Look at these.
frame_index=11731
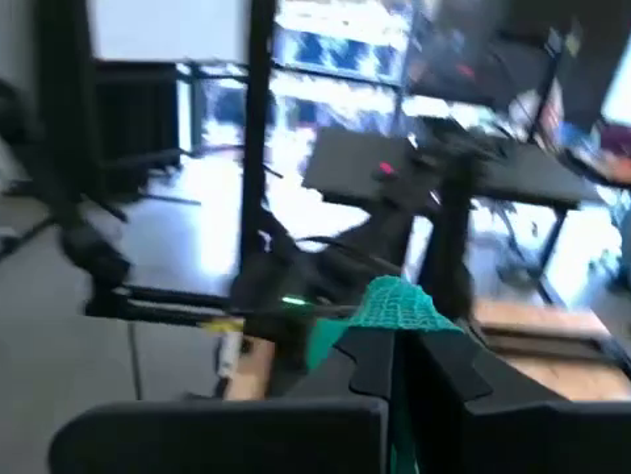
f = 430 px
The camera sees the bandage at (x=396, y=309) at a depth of nine centimetres.
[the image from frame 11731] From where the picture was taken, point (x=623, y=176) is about one hundred ninety-six centimetres away.
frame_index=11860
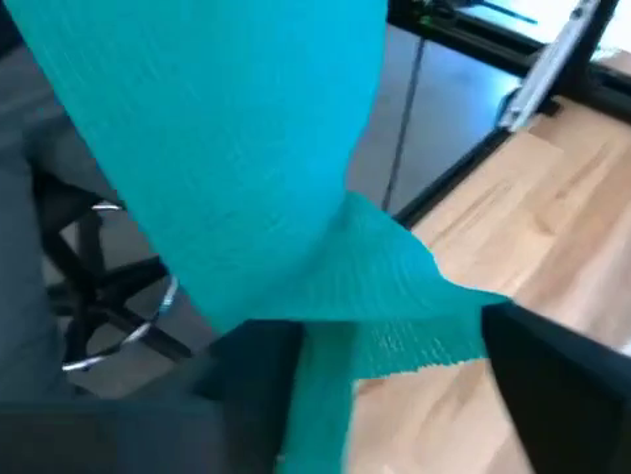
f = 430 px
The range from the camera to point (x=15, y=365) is forty-nine centimetres.
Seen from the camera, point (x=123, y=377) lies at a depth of one hundred four centimetres.
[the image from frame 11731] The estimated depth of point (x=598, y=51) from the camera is two hundred seventy centimetres.
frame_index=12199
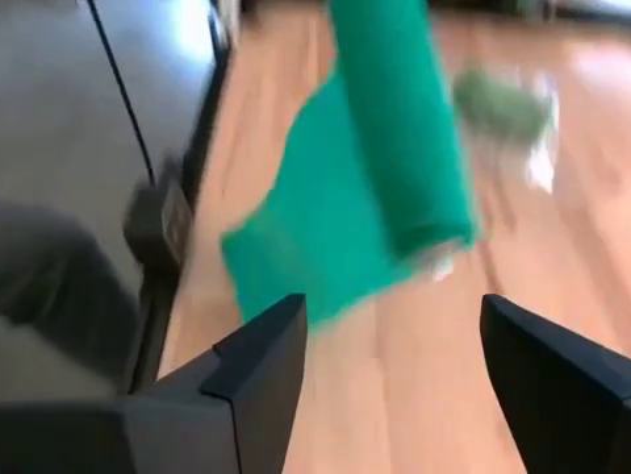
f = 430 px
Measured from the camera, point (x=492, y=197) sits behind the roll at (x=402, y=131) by twenty-five centimetres.
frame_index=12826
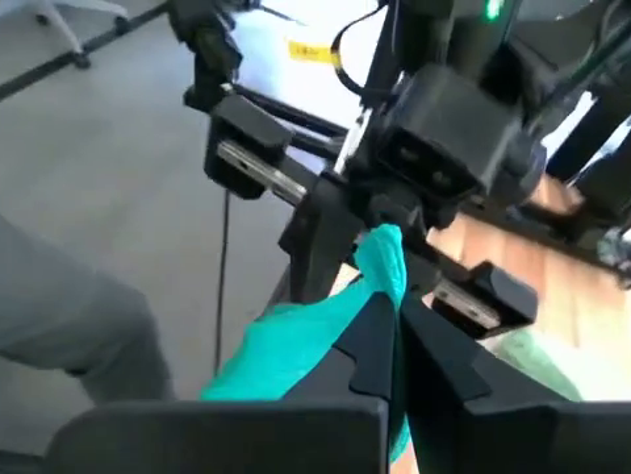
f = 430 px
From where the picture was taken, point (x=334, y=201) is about nineteen centimetres away.
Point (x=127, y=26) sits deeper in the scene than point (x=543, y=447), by two hundred eighteen centimetres.
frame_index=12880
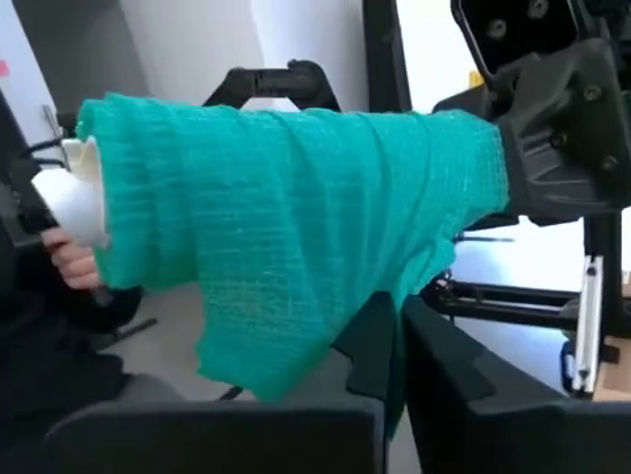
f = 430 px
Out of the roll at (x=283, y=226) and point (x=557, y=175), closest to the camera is the roll at (x=283, y=226).
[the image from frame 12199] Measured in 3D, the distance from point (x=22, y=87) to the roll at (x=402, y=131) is two hundred centimetres.
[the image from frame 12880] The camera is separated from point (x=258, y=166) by ten centimetres.
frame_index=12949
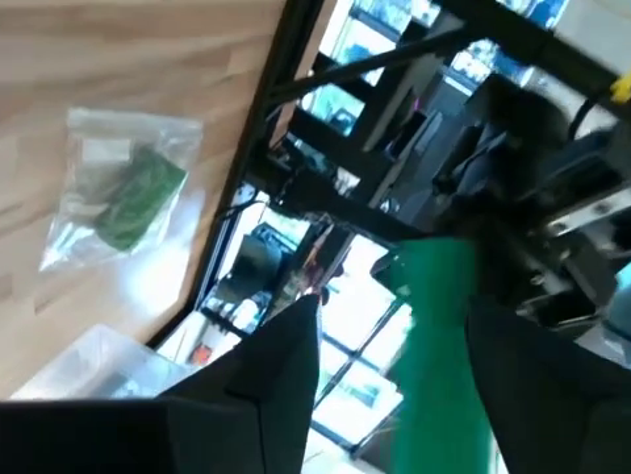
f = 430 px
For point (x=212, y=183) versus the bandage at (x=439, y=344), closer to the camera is the bandage at (x=439, y=344).
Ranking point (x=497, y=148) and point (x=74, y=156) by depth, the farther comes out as point (x=74, y=156).
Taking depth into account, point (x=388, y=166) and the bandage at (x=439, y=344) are eighty-eight centimetres apart.
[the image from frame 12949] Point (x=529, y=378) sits seven centimetres from the camera.
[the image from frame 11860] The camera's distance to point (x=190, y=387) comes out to six centimetres.
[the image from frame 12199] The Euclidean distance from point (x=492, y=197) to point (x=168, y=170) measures twenty-eight centimetres.
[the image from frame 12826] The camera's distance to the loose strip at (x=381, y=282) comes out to ten centimetres.
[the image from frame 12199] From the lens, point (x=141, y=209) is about twenty-eight centimetres away.
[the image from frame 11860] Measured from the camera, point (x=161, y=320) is one hundred fourteen centimetres away.
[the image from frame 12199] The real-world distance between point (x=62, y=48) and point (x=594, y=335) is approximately two hundred nineteen centimetres.
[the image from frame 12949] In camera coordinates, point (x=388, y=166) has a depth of one hundred two centimetres.
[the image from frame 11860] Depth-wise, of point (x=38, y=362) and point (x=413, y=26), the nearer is point (x=38, y=362).
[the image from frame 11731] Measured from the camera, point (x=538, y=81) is one hundred thirty-seven centimetres away.
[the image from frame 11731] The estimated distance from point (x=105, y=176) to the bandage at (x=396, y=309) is two hundred ninety-seven centimetres.
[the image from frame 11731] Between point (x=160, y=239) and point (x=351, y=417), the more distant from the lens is point (x=160, y=239).
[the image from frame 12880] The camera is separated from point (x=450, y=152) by twelve centimetres.
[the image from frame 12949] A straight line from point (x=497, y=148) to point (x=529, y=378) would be nineteen centimetres long.
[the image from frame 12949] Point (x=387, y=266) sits twenty-eight centimetres from the camera.
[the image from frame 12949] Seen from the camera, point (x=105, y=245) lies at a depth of forty-eight centimetres.
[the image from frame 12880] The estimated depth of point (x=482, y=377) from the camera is six centimetres.
